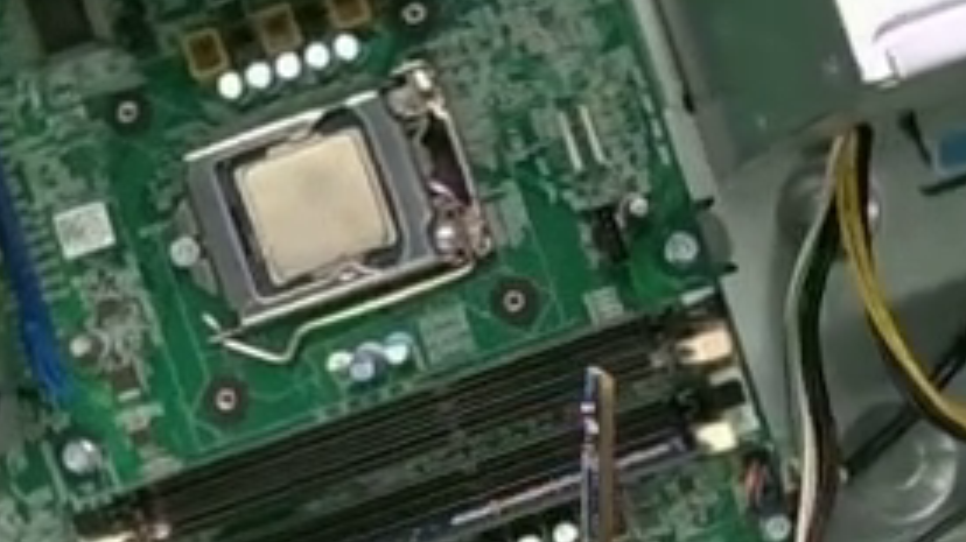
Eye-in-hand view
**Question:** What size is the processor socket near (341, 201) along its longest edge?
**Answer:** 67 mm

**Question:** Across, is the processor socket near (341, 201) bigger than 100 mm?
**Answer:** no

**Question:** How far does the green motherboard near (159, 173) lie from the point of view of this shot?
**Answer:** 344 mm

